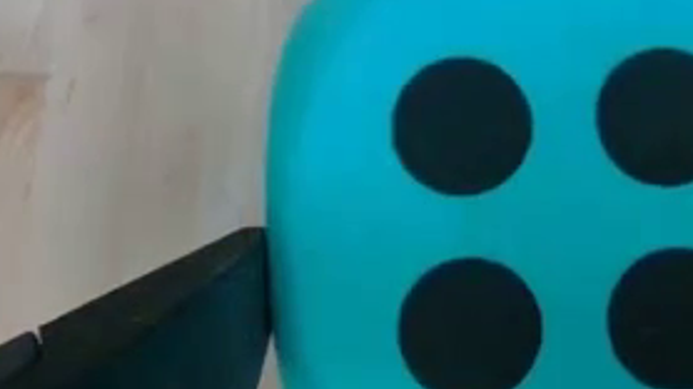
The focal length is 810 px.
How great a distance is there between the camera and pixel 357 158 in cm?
10.2

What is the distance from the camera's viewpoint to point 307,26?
0.107 meters

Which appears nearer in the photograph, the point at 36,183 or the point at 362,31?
the point at 362,31

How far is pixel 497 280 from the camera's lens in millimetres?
99

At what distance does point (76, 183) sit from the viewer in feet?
0.649

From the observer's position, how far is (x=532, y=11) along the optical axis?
0.319 ft

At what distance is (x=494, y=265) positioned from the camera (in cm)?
9.9

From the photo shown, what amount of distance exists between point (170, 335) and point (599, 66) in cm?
5.7

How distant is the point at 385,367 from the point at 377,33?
0.135ft

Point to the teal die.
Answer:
(577,240)

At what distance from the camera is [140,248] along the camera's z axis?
19.4cm

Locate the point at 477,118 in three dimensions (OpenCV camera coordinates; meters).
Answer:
(0.016, -0.009, 0.099)

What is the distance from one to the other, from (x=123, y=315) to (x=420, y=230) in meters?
0.035

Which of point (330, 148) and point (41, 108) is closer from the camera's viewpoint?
point (330, 148)

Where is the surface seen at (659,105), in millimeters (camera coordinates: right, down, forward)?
(38, -11, 94)

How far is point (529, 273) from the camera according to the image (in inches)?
3.85

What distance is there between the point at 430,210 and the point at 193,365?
3.2 cm
